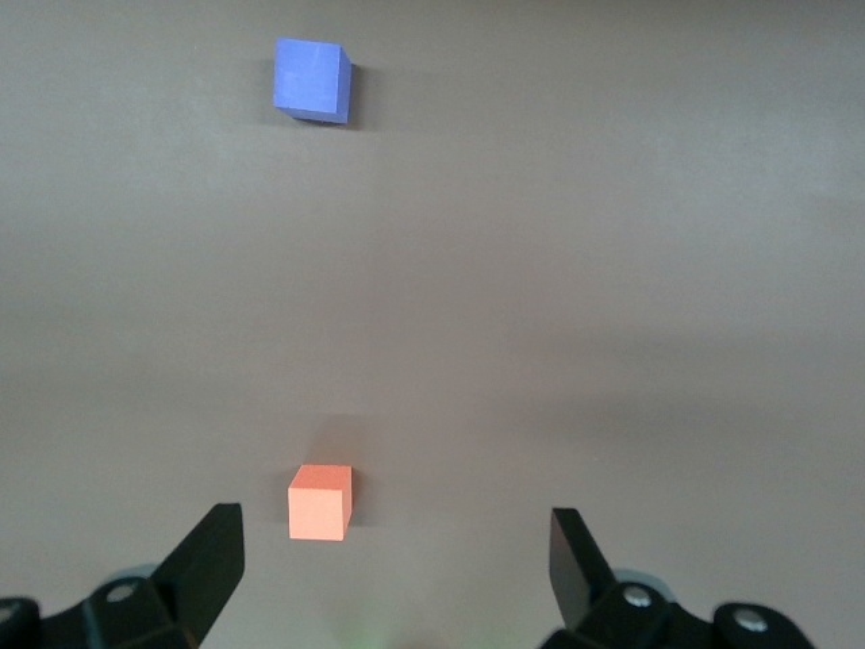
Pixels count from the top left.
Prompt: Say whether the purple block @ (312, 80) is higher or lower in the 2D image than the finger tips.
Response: higher

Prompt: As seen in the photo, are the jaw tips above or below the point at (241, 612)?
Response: above

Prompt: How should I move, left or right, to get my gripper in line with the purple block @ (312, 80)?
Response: left

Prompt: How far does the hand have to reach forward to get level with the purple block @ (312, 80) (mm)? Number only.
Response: 352

